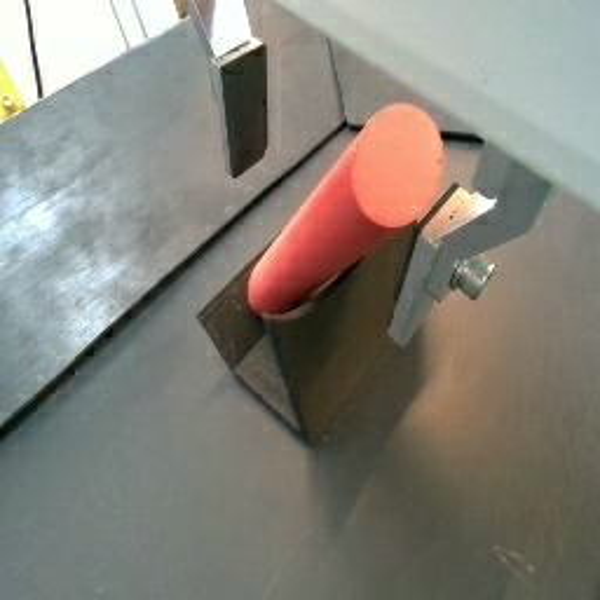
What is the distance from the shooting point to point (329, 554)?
0.569ft

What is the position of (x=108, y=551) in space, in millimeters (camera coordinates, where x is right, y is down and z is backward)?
(-106, 108, -210)

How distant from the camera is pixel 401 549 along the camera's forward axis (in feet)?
0.543

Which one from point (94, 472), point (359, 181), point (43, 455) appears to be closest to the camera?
point (359, 181)

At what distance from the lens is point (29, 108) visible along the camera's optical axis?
0.376 meters

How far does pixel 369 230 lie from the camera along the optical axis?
0.474ft

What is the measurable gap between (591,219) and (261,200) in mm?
307

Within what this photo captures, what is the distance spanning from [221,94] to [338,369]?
5.00 inches

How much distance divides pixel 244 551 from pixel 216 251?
0.824 ft

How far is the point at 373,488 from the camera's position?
186mm

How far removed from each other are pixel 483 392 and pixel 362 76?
0.369 m

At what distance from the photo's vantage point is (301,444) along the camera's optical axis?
0.706ft

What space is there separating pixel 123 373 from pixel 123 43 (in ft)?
1.207

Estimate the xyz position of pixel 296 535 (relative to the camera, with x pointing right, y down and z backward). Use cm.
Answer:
(0.2, 8.8, -18.4)

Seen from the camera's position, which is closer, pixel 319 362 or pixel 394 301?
pixel 319 362

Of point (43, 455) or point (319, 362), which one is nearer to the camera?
point (319, 362)

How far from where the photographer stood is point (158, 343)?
0.322 m

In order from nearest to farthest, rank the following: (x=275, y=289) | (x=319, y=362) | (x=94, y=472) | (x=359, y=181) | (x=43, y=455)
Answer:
1. (x=359, y=181)
2. (x=319, y=362)
3. (x=275, y=289)
4. (x=94, y=472)
5. (x=43, y=455)

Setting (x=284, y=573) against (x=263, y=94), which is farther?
(x=284, y=573)

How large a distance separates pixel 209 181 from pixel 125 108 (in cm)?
11.0

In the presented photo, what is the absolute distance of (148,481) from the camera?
23.2cm

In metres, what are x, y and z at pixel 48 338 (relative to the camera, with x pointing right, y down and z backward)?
(-0.220, 0.024, -0.326)

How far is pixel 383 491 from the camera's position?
184 millimetres
